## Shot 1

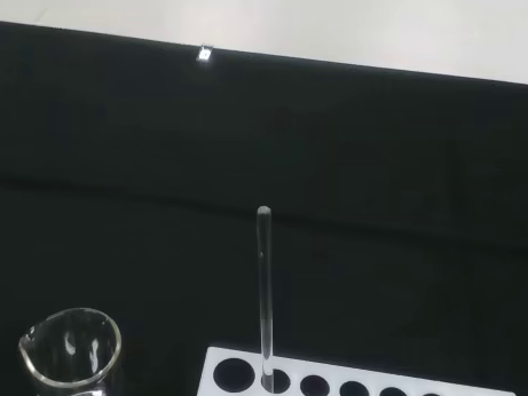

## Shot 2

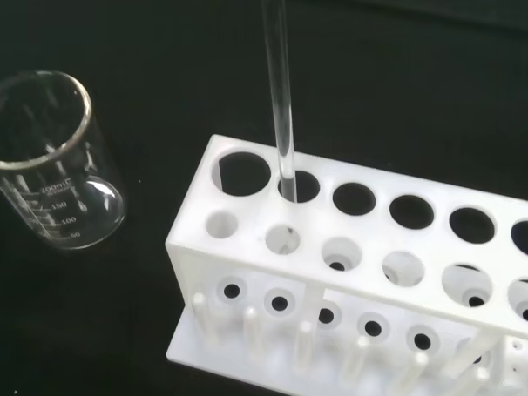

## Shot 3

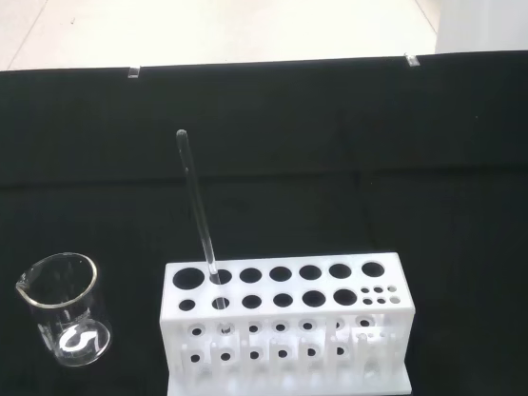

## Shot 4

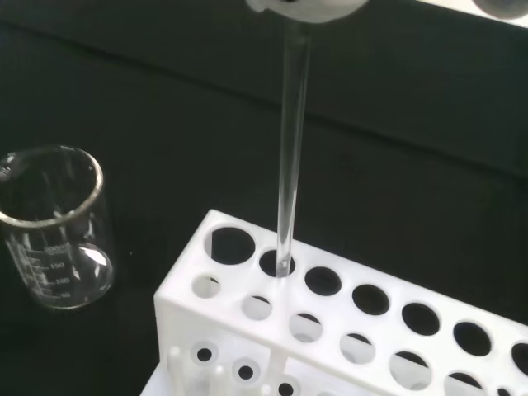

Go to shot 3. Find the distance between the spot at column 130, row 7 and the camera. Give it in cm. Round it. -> Its depth is about 278 cm.
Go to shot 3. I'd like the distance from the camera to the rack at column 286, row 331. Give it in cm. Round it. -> Looks like 54 cm.
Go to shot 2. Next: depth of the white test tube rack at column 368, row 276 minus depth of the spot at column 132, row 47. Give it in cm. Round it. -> Approximately -20 cm.
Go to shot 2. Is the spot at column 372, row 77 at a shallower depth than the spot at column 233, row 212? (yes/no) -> no
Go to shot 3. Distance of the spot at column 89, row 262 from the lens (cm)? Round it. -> About 55 cm from the camera.
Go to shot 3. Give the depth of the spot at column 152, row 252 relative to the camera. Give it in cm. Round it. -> 69 cm or so.
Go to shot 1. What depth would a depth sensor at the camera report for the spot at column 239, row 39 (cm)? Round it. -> Roughly 225 cm from the viewpoint.
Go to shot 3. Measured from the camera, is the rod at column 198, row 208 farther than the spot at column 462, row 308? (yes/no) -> no
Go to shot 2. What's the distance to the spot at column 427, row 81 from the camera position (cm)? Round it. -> Close to 42 cm.
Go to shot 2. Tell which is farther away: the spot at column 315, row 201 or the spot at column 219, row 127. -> The spot at column 219, row 127, I'd say.
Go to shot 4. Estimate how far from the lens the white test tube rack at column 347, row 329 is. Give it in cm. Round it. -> About 27 cm from the camera.
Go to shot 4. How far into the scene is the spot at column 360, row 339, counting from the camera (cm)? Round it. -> I'd say 27 cm.
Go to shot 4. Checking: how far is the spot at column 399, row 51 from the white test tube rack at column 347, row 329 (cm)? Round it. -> approx 46 cm
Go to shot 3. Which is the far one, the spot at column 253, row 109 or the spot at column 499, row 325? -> Probably the spot at column 253, row 109.
